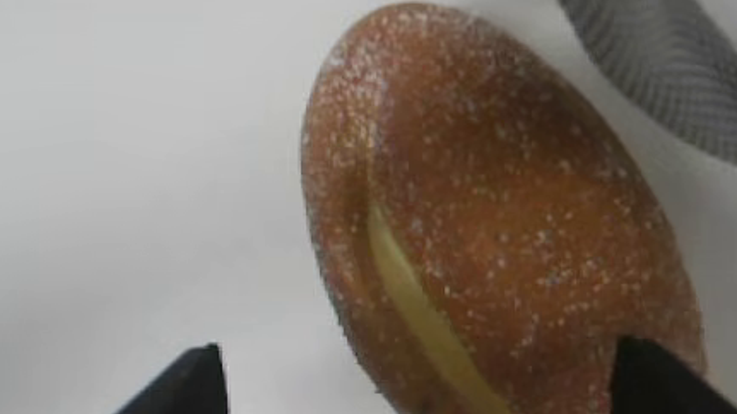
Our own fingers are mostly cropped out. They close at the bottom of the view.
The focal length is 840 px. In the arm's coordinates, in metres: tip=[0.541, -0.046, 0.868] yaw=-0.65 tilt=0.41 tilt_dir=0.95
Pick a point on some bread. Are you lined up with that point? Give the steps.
Bread: pixel (493, 238)
Going straight down, the gripper lands at: (417, 366)
Error right in the picture: about 0.013 m
Error up in the picture: about 0.022 m
Picture right, in the arm's axes = (cos(yaw), sin(yaw)) = (cos(-0.65), sin(-0.65)) = (0.796, -0.605)
Picture up, in the arm's axes = (-sin(yaw), cos(yaw)) = (0.605, 0.796)
Move = error right * picture right + error up * picture up = 0.013 * (0.796, -0.605) + 0.022 * (0.605, 0.796) = (0.024, 0.010) m
Goal = tip + move = (0.541, -0.046) + (0.024, 0.010) = (0.565, -0.036) m
Distance to move = sqrt(0.024^2 + 0.010^2) = 0.026 m
Lined up (within 0.02 m)? 0.026 >= 0.02, so no
